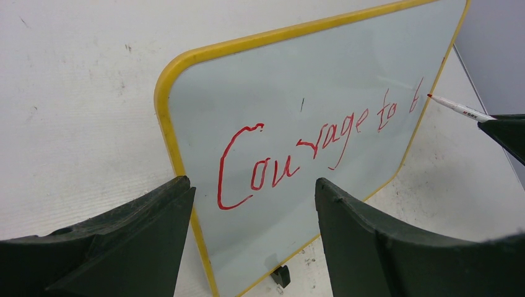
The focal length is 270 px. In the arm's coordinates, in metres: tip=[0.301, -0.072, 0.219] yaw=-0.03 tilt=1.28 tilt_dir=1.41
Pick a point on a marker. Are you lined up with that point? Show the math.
Marker: at (460, 108)
Spot straight below the gripper: (225, 198)
Offset right in the image ≈ 0.273 m
Offset up in the image ≈ 0.126 m
Image right, in the arm's axes = (cos(yaw), sin(yaw)) = (cos(-0.03), sin(-0.03)) = (1.000, -0.030)
Image up, in the arm's axes = (-sin(yaw), cos(yaw)) = (0.030, 1.000)
Move = offset right · image right + offset up · image up = 0.273 · (1.000, -0.030) + 0.126 · (0.030, 1.000) = (0.277, 0.118) m
New position = tip + move = (0.301, -0.072) + (0.277, 0.118) = (0.578, 0.046) m
Length of the move = √(0.277² + 0.118²) = 0.301 m
Lined up (within 0.02 m)? 0.301 ≥ 0.02, so no
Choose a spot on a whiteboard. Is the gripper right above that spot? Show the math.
Whiteboard: at (290, 103)
Spot straight below the gripper: (225, 198)
Offset right in the image ≈ 0.032 m
Offset up in the image ≈ 0.063 m
Image right, in the arm's axes = (cos(yaw), sin(yaw)) = (cos(-0.03), sin(-0.03)) = (1.000, -0.030)
Image up, in the arm's axes = (-sin(yaw), cos(yaw)) = (0.030, 1.000)
Move = offset right · image right + offset up · image up = 0.032 · (1.000, -0.030) + 0.063 · (0.030, 1.000) = (0.034, 0.062) m
New position = tip + move = (0.301, -0.072) + (0.034, 0.062) = (0.335, -0.010) m
Length of the move = √(0.034² + 0.062²) = 0.071 m
Lined up (within 0.02 m)? 0.071 ≥ 0.02, so no
